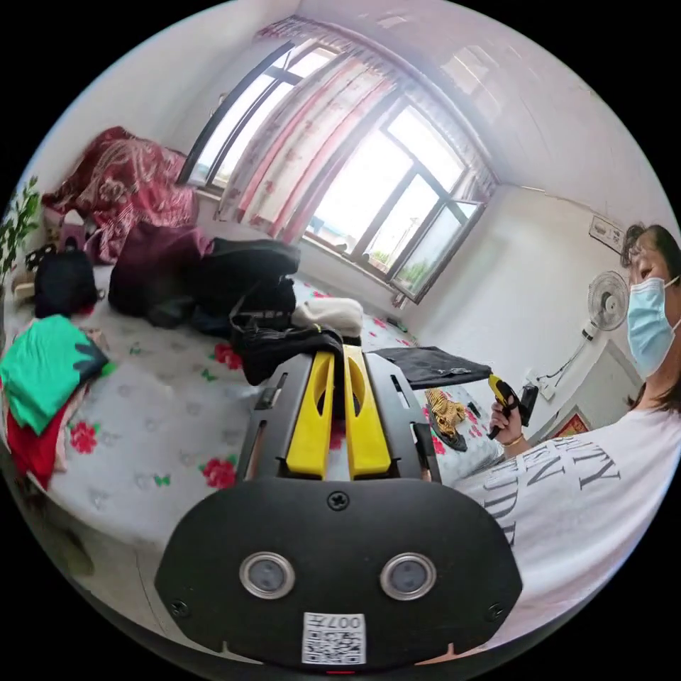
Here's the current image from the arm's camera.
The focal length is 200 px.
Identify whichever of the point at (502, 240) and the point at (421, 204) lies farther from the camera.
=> The point at (421, 204) lies farther out.
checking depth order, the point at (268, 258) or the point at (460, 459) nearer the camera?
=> The point at (268, 258) is nearer.
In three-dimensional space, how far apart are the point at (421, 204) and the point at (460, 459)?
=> My estimate is 290 centimetres.
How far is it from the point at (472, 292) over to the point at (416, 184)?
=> Best guess: 160 centimetres.
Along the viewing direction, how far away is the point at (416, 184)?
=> I'd estimate 200 centimetres.
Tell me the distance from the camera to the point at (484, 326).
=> 197 centimetres from the camera.
